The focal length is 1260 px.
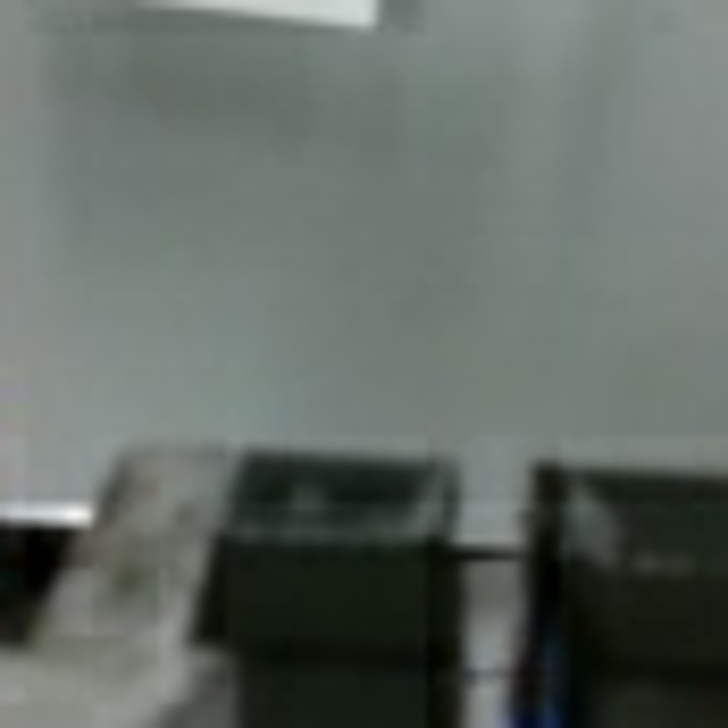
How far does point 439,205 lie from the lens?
0.719ft

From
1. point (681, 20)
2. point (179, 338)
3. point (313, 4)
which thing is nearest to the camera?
point (313, 4)

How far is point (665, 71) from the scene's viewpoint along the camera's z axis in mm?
207

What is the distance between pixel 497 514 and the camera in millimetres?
248

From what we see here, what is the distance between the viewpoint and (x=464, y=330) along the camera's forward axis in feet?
0.753

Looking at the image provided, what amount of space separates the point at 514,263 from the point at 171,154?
6.2cm

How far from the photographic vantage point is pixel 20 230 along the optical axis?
22.5cm

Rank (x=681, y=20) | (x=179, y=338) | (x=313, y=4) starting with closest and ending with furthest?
(x=313, y=4) → (x=681, y=20) → (x=179, y=338)

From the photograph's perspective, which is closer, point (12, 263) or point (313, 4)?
point (313, 4)

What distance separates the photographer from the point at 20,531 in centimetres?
28.1

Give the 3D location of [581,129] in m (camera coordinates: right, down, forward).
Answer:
(0.037, -0.040, 0.212)

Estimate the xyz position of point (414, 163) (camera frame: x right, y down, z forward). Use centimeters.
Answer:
(0.9, -3.4, 21.6)

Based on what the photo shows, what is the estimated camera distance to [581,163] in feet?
0.705

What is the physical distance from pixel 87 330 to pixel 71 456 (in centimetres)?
2.8

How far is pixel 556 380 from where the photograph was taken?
0.234 m

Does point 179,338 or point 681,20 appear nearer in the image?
point 681,20

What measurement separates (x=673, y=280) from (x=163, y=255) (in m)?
0.091

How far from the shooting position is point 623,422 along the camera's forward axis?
0.237m

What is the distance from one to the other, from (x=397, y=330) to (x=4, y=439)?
0.078 m

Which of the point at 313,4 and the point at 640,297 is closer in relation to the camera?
the point at 313,4

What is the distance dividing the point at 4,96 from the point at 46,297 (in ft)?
0.119

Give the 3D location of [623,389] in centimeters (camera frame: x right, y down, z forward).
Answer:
(4.8, 0.5, 23.4)
